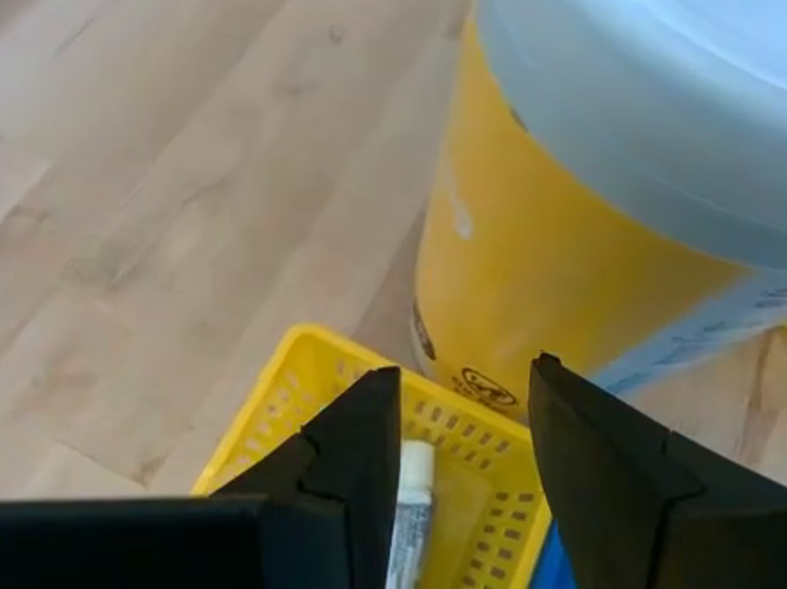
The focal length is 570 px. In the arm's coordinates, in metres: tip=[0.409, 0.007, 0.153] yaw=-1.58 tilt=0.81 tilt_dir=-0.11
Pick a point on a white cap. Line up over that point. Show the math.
White cap: at (417, 451)
Spot straight below the gripper: (394, 480)
Error right in the image: about 0.007 m
Error up in the image: about 0.009 m
Image right, in the arm's axes = (cos(yaw), sin(yaw)) = (cos(-1.58), sin(-1.58)) = (-0.009, -1.000)
Image up, in the arm's axes = (-sin(yaw), cos(yaw)) = (1.000, -0.009)
Move = error right * image right + error up * image up = 0.007 * (-0.009, -1.000) + 0.009 * (1.000, -0.009) = (0.009, -0.007) m
Goal = tip + move = (0.409, 0.007) + (0.009, -0.007) = (0.418, 0.000) m
Length of the move = sqrt(0.009^2 + (-0.007)^2) = 0.011 m
Lined up to begin with (within 0.02 m)? 0.011 < 0.02, so yes
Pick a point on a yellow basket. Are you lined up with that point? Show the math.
Yellow basket: at (492, 521)
Spot straight below the gripper: (394, 480)
Error right in the image: about 0.038 m
Error up in the image: about -0.018 m
Image right, in the arm's axes = (cos(yaw), sin(yaw)) = (cos(-1.58), sin(-1.58)) = (-0.009, -1.000)
Image up, in the arm's axes = (-sin(yaw), cos(yaw)) = (1.000, -0.009)
Move = error right * image right + error up * image up = 0.038 * (-0.009, -1.000) + (-0.018) * (1.000, -0.009) = (-0.018, -0.038) m
Goal = tip + move = (0.409, 0.007) + (-0.018, -0.038) = (0.391, -0.031) m
Length of the move = sqrt((-0.018)^2 + (-0.038)^2) = 0.042 m
Lined up (within 0.02 m)? 0.042 >= 0.02, so no
